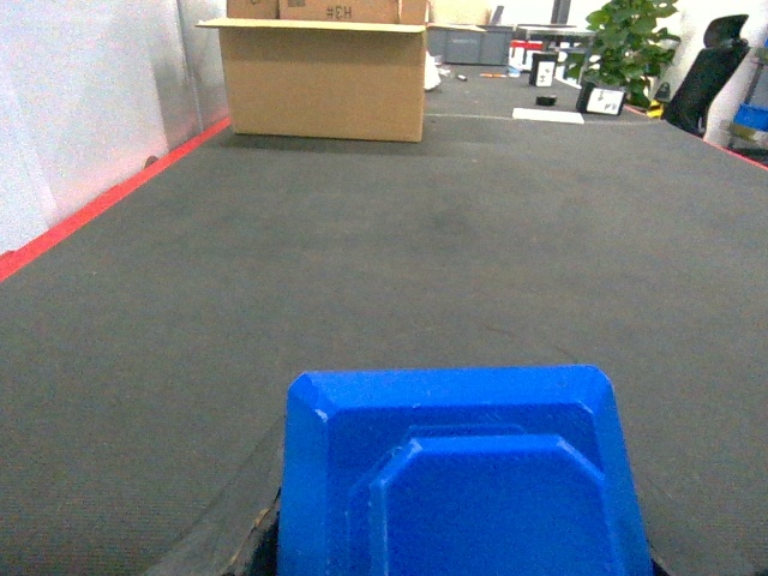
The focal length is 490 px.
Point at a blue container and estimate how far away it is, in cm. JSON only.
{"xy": [473, 471], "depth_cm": 6.1}
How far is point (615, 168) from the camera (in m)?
1.05
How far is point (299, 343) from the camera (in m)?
0.48
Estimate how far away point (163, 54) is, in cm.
102.0
